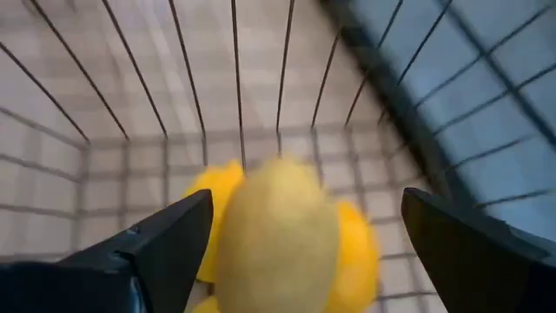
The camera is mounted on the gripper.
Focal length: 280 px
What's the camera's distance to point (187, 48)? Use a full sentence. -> Measured from the camera, point (187, 48) is 24.8 cm away.
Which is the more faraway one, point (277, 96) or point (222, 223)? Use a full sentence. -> When point (277, 96) and point (222, 223) are compared by camera distance, the farther is point (277, 96).
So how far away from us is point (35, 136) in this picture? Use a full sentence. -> Looking through the camera, point (35, 136) is about 20.8 cm away.
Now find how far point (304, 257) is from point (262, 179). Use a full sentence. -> The distance of point (262, 179) from point (304, 257) is about 4.2 cm.
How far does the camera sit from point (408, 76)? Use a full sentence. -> Point (408, 76) appears at a camera distance of 25.1 cm.
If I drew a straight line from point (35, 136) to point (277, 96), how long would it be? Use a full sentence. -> In the real scene, point (35, 136) and point (277, 96) are separated by 18.8 cm, point to point.
